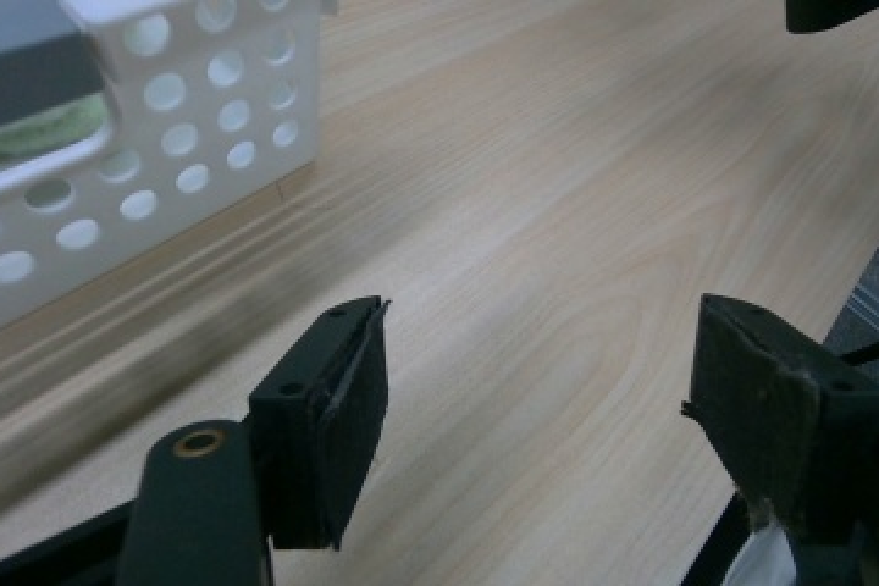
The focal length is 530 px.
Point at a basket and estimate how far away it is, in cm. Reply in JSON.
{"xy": [203, 64], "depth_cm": 11.8}
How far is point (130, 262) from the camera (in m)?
0.150
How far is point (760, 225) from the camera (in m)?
0.227
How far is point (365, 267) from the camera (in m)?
0.169
